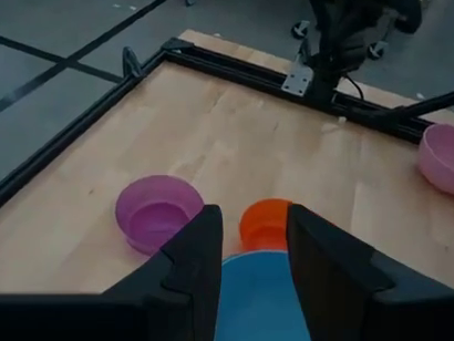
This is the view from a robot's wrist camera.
### Distance and direction, both horizontal and vertical, from the gripper's aim to the blue bowl seen at 261,328?
right 31 mm, then down 253 mm

### Relative to the hand, does the pink bowl seen at 158,204 fall on the left or right?
left

### In the approach direction, what's the distance between the fingertips and the pink bowl seen at 158,204?
approx. 376 mm

